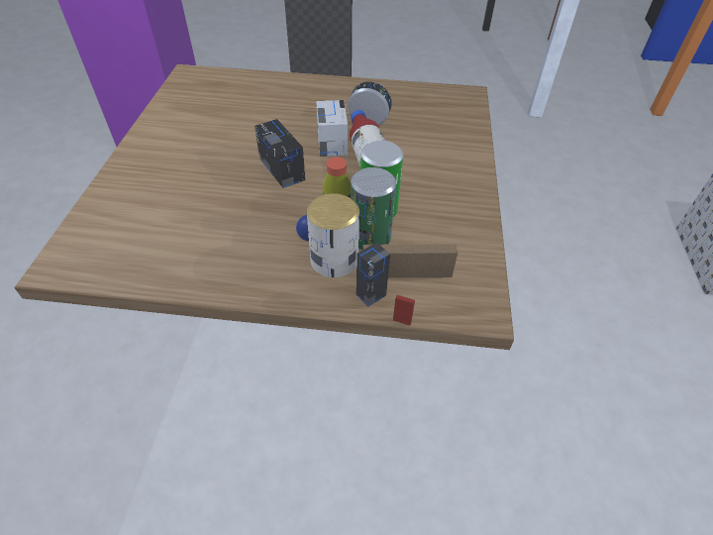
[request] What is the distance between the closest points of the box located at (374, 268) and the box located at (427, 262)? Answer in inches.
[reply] 0.4in
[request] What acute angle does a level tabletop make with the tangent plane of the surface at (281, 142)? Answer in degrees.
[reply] 0°
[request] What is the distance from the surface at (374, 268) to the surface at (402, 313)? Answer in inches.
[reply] 3.0in
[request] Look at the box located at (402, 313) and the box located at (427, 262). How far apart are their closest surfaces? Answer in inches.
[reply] 2.9in
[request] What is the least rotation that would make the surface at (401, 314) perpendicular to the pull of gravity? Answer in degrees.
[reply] 90°
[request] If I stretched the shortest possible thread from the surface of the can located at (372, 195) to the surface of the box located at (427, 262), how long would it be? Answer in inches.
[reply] 1.3in
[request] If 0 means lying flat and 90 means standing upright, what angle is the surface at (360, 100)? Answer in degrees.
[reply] 90°
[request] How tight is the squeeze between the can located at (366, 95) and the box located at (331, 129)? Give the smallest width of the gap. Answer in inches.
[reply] 1.0in
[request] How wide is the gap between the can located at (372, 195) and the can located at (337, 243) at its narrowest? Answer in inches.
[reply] 0.3in
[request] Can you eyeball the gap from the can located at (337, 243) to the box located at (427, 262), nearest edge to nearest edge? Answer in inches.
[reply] 0.4in
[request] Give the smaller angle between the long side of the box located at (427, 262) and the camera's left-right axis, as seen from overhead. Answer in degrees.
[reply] 1°
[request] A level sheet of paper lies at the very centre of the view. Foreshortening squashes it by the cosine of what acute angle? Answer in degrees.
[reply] 42°
